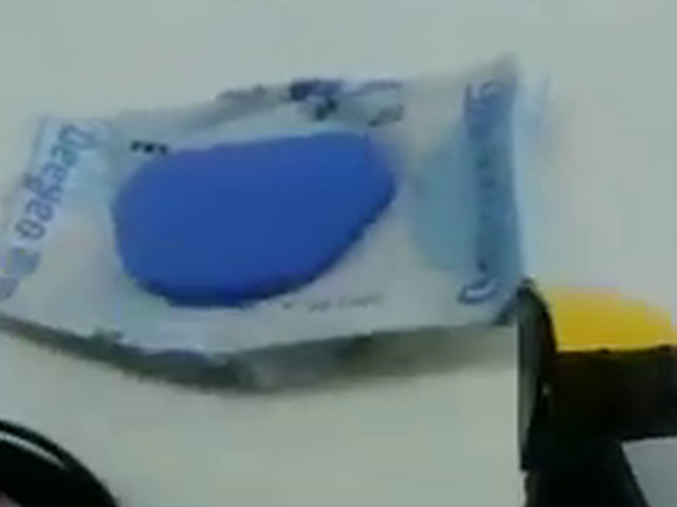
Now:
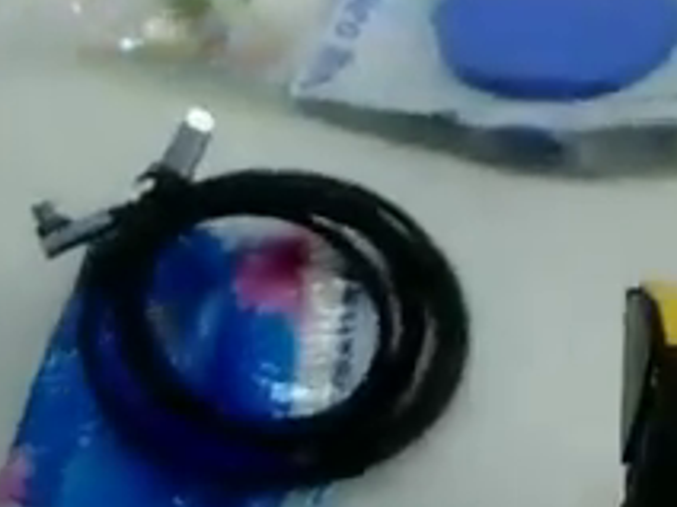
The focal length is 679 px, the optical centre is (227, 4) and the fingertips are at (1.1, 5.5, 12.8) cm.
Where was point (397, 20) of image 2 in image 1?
[82, 213]
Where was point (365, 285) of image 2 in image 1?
out of view
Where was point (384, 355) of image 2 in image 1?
out of view
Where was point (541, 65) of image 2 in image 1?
[218, 263]
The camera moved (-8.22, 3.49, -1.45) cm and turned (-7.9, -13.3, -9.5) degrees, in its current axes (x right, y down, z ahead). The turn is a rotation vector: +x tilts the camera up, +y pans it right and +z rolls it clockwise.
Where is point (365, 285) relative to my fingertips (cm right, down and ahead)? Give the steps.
In image 1: out of view, so can't triangulate
Depth ≈ 18.9 cm
Right of the camera ≈ 4.2 cm
Down from the camera ≈ 8.5 cm
From the fingertips = (right, down, depth) − fingertips = (4.2, 8.5, 18.9) − (1.1, 5.5, 12.8) = (3.1, 3.0, 6.1) cm
Would closing now pinch that exact spot? no
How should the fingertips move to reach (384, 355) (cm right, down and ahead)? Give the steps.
In image 1: out of view, so can't triangulate
Depth ≈ 16.5 cm
Right of the camera ≈ 4.3 cm
Down from the camera ≈ 9.7 cm
From the fingertips = (right, down, depth) − fingertips = (4.3, 9.7, 16.5) − (1.1, 5.5, 12.8) = (3.2, 4.2, 3.7) cm
Would closing now pinch that exact spot? no
